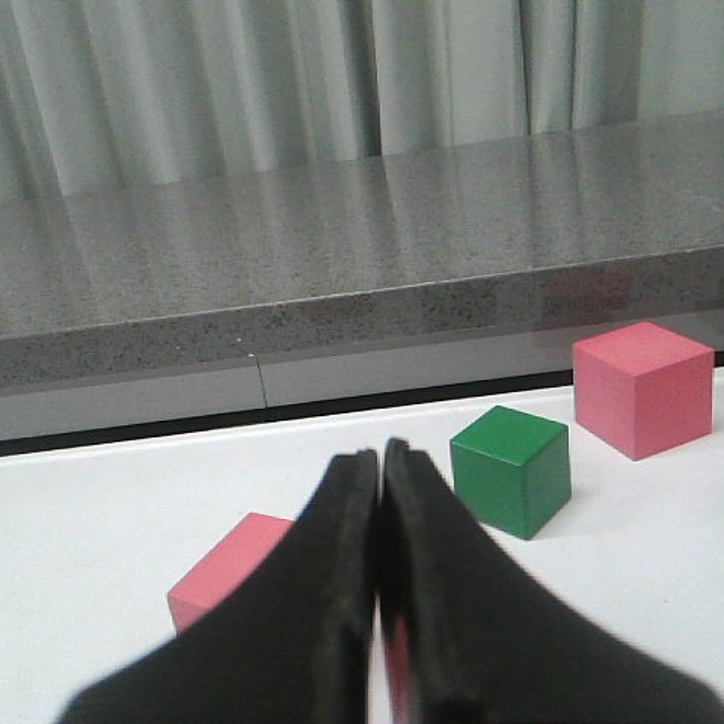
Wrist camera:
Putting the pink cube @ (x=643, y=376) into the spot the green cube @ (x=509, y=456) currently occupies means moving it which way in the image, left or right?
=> Left.
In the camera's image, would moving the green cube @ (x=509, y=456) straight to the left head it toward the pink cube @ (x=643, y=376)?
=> No.
